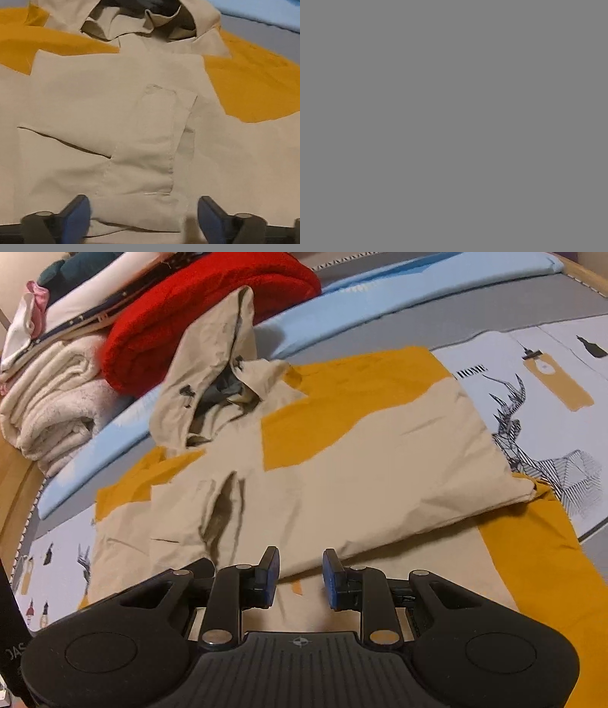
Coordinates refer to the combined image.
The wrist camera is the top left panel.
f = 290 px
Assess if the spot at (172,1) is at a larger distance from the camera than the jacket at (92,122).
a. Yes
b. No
a
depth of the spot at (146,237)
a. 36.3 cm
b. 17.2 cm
b
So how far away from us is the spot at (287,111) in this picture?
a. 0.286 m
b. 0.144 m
a
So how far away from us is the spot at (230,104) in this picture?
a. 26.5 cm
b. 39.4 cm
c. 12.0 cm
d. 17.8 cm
a
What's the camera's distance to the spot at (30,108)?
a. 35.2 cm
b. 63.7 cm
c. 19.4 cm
c
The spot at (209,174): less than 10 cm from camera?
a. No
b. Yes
a
